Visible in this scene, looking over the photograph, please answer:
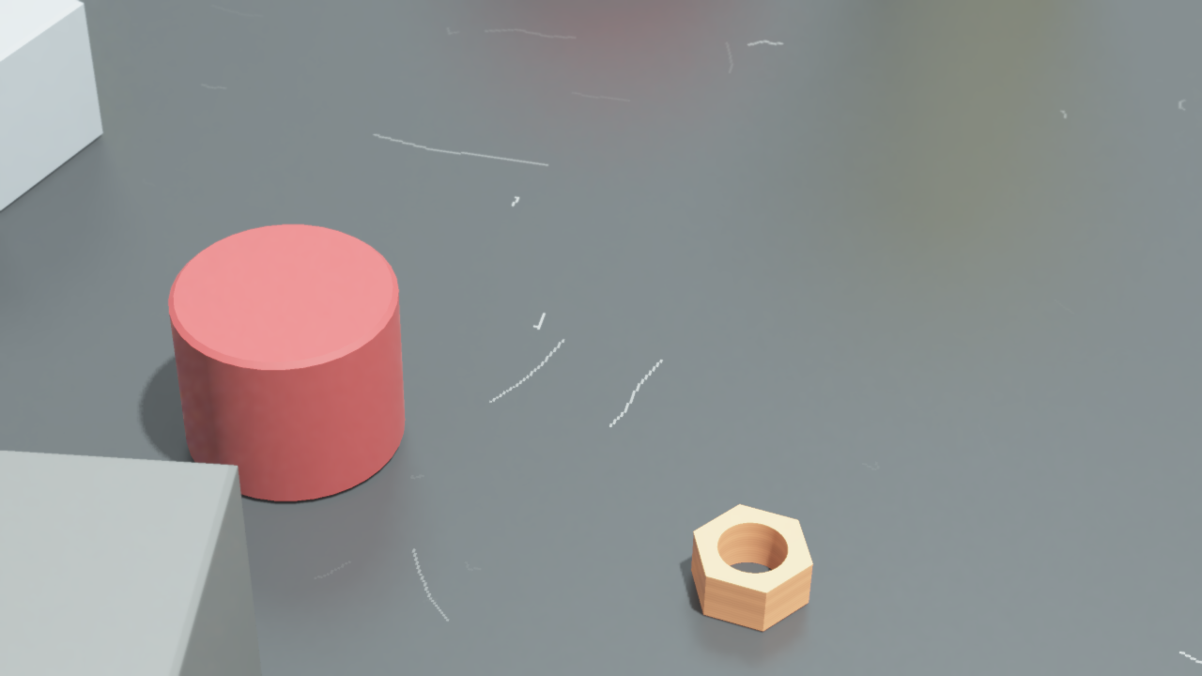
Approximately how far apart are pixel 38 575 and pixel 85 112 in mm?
177

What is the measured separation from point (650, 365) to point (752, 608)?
0.06m

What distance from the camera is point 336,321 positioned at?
347mm

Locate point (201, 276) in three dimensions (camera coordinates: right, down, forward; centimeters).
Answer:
(-6.2, -1.0, 35.4)

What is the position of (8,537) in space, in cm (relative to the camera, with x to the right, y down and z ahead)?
(-6.9, 2.3, 26.8)

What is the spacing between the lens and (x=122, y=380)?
37.9 centimetres

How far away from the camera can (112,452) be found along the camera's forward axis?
1.199ft

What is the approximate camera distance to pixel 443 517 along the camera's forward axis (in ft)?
1.17

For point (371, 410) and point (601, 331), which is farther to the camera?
point (601, 331)

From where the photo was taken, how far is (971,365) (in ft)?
1.26

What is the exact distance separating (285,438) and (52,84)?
102 mm

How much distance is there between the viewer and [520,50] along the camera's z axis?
457 millimetres

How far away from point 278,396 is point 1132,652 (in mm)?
132

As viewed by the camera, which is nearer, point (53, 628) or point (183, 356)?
point (53, 628)

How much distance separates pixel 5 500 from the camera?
27.3 centimetres

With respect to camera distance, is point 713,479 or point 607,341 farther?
point 607,341

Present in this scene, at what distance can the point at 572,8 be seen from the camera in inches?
18.45
